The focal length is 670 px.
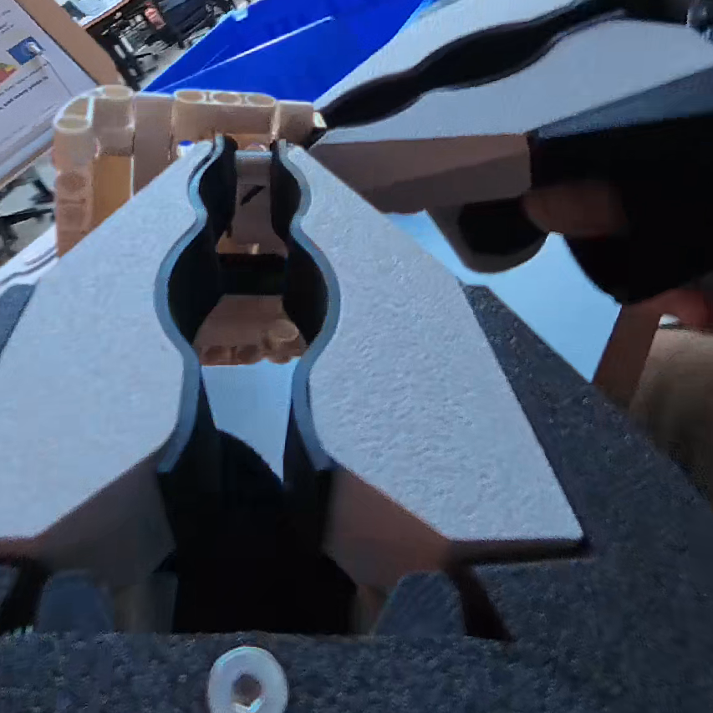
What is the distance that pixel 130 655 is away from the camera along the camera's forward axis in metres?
0.055

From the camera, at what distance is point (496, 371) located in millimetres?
88

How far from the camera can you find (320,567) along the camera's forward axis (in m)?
0.242

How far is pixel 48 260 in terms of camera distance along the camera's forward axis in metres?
0.702

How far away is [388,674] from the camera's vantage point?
0.057 m

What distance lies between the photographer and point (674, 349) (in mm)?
483

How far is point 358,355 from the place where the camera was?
8.7cm

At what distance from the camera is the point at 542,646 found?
0.065m

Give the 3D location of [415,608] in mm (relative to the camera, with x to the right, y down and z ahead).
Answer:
(4, 20, 65)

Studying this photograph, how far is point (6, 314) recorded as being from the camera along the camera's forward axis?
0.279 ft
